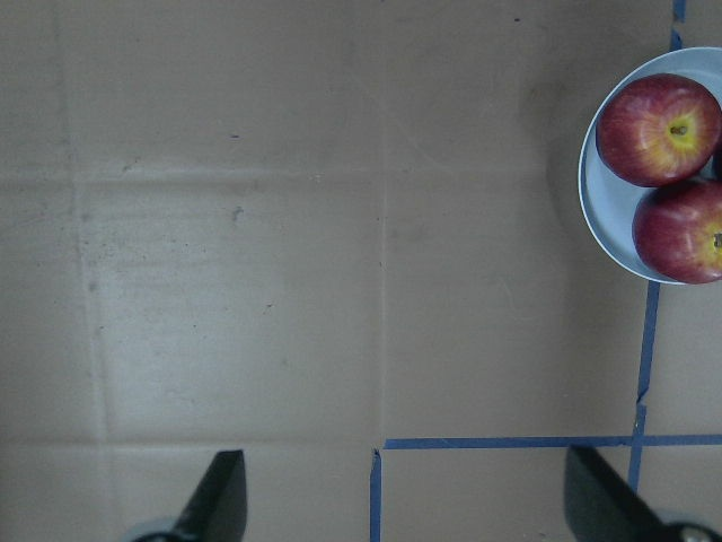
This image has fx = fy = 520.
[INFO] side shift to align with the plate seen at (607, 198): 18.7 centimeters to the right
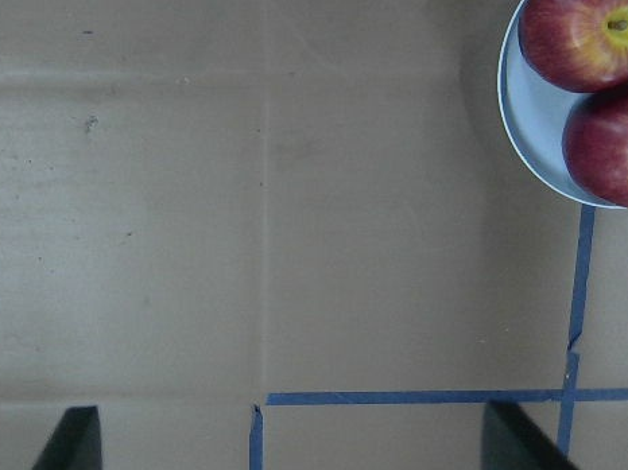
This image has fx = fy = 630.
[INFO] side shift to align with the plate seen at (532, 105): 18.7 centimeters to the right
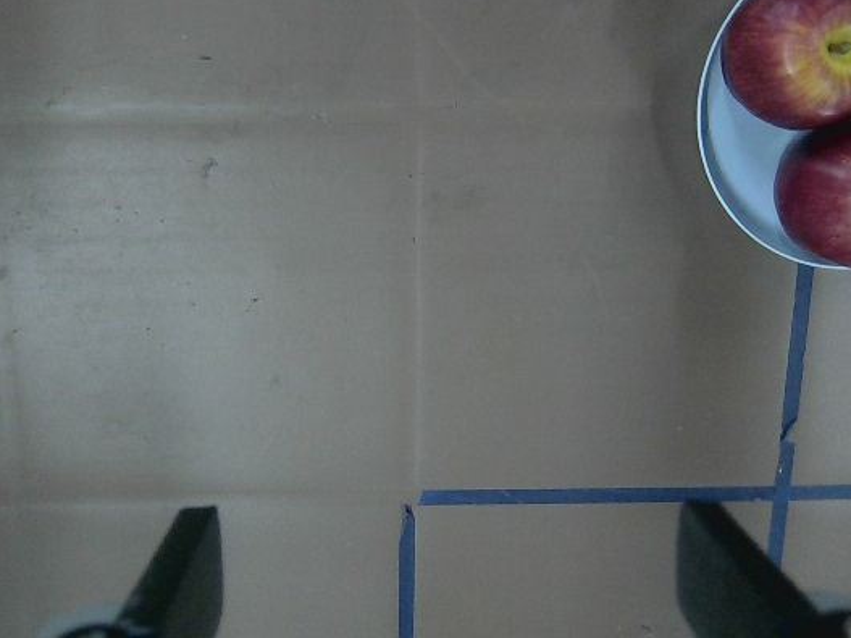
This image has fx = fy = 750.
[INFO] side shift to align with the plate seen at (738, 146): 18.7 centimeters to the right
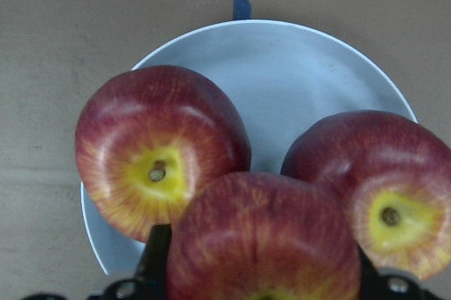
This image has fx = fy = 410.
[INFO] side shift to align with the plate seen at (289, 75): 2.7 centimeters to the right
